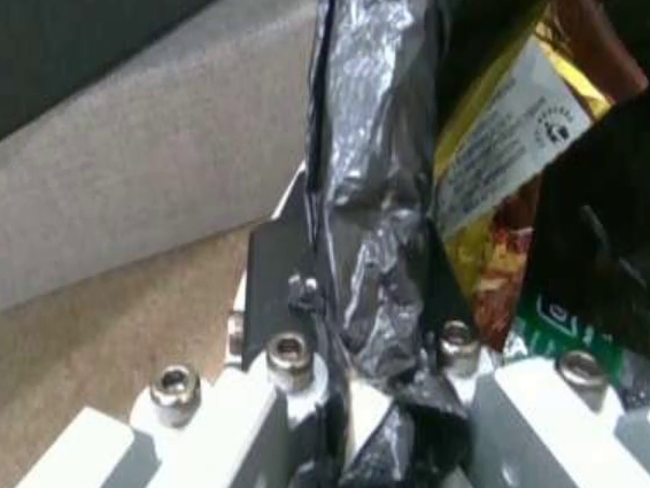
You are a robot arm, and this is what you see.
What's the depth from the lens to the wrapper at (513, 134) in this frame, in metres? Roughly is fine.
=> Close to 0.20 metres.
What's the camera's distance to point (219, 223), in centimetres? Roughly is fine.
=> Its depth is about 46 centimetres.
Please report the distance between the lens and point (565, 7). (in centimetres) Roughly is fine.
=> That's 18 centimetres.
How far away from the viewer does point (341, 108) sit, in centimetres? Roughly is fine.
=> I'd say 11 centimetres.
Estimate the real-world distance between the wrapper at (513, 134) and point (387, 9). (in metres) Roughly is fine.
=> approx 0.10 metres
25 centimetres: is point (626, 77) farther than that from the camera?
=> No
